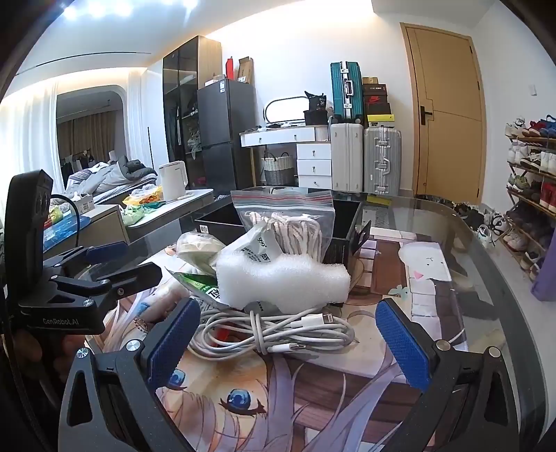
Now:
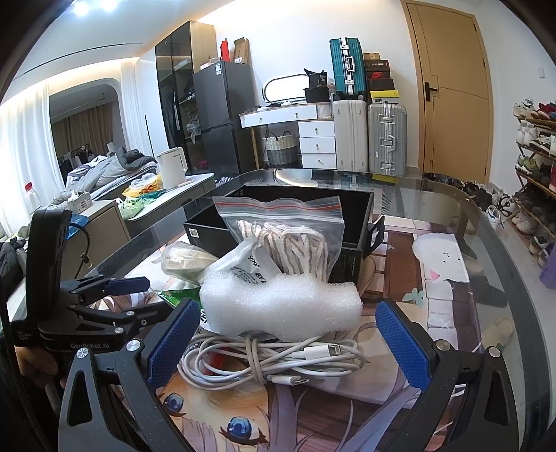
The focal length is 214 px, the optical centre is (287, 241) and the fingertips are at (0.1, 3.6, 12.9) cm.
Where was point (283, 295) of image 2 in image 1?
[285, 270]
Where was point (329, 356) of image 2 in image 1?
[323, 324]
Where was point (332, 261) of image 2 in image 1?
[325, 246]
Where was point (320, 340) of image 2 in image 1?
[315, 313]
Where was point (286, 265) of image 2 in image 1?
[287, 247]
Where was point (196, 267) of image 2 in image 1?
[210, 251]
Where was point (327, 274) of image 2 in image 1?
[321, 256]
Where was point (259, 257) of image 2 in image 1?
[266, 239]
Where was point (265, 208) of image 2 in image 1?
[274, 199]
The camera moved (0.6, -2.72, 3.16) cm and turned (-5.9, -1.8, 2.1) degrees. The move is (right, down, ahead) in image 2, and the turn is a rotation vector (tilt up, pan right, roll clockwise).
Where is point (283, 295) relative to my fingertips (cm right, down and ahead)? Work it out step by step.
Match in image 1: (285, 270)
Lens distortion: small
Without the rotation = (285, 270) rotated by (5.9, 1.8, -2.1) degrees = (292, 248)
Shift in y = 248 − 295 = -47 px
Pixels from centre = 248 − 241 = 7 px
Depth = (focal length × move down − pixels from centre × move ahead) / shift = (214 × (-2.72) − 7 × 3.16) / (-47) = (-582.08 − 22.12) / (-47) = -604.2 / (-47) = 12.9 cm
Right of the camera = (x − centre x) × depth / focal length = (283 − 287) × 12.9 / 214 = -0.2 cm
Down from the camera = (y − centre y) × depth / focal length = (295 − 241) × 12.9 / 214 = 3.3 cm
From the fingertips = (right, down, depth) − fingertips = (-0.2, 3.3, 12.9) − (0.1, 3.6, 12.9) = (-0.3, -0.3, 0.0) cm
Is that point where the fingertips would close? yes
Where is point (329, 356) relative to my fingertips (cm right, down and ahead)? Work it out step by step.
Match in image 1: (323, 324)
Lens distortion: too large to triangulate
Depth ≈ 11.5 cm
Right of the camera ≈ 2.5 cm
Down from the camera ≈ 7.1 cm
From the fingertips = (right, down, depth) − fingertips = (2.5, 7.1, 11.5) − (0.1, 3.6, 12.9) = (2.4, 3.5, -1.4) cm
Is that point where the fingertips would close? no
